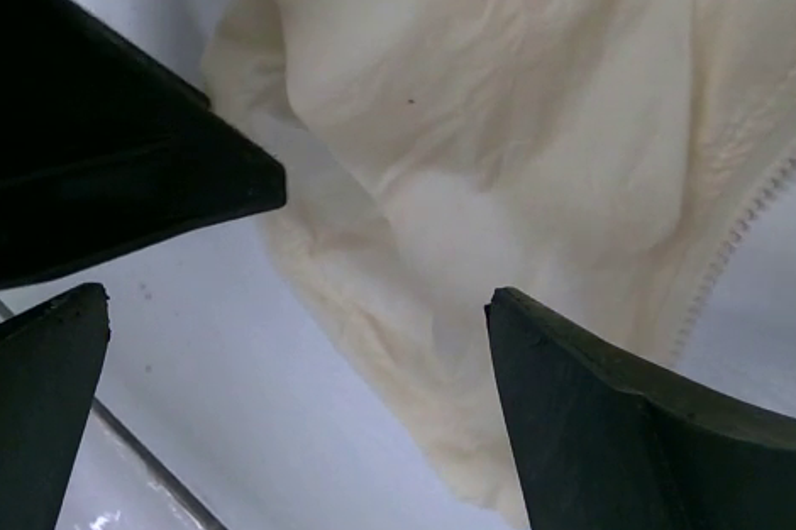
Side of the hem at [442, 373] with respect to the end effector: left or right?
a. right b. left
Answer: a
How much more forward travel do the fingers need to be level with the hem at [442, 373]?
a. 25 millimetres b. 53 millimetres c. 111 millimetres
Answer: a
